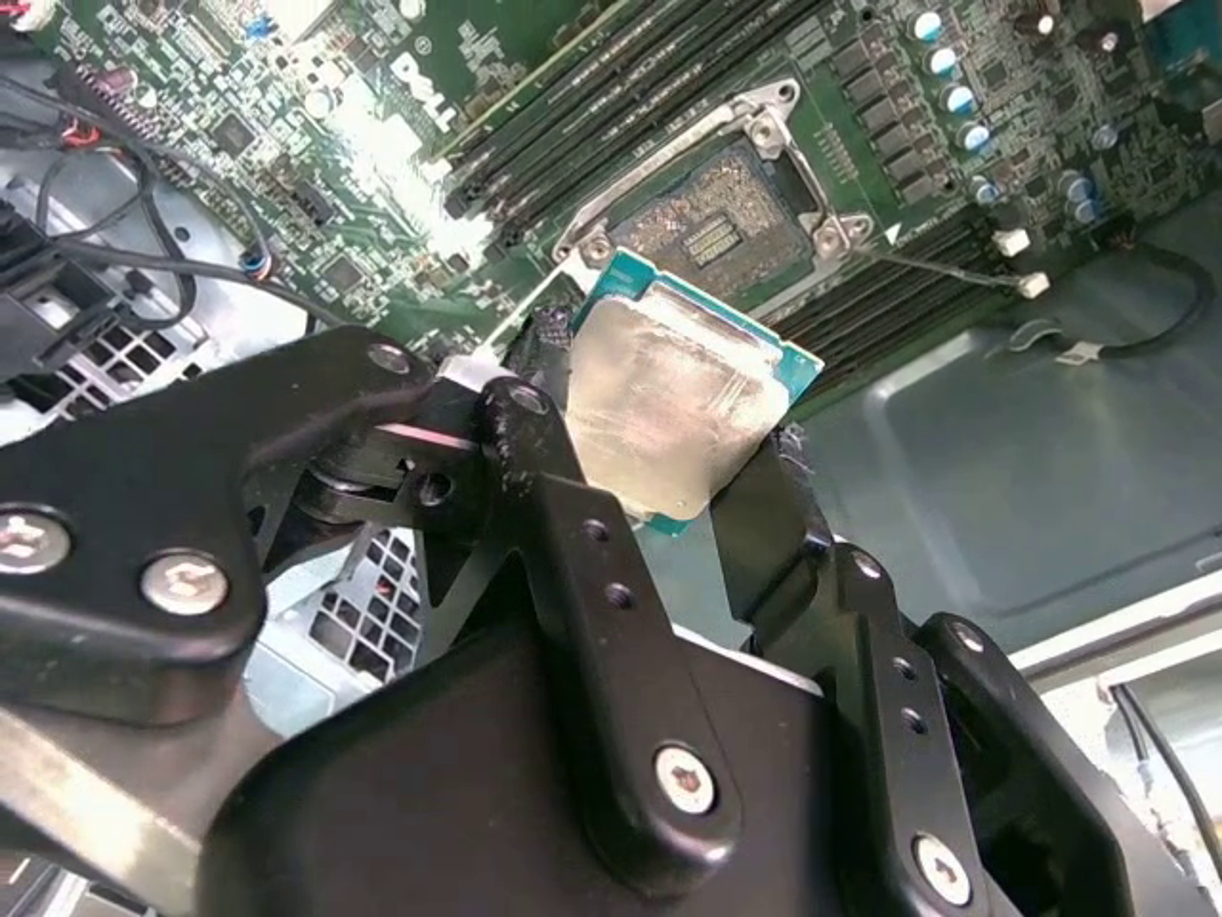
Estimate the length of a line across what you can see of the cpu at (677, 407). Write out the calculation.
Actual size ~ 4.2 cm
Edge pixels: (571, 345), (754, 453)
Size in the image = sqrt((754 - 571)**2 + (453 - 345)**2) = 212 px
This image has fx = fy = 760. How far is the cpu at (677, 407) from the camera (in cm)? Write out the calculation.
Distance = focal length * actual size / size in the image = 760 * 4.2 / 212 = 15.1 cm
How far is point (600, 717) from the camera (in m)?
0.064
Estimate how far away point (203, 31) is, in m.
0.243
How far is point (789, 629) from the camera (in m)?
0.115
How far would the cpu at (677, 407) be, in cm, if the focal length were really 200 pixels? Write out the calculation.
Distance = focal length * actual size / size in the image = 200 * 4.2 / 212 = 4.0 cm
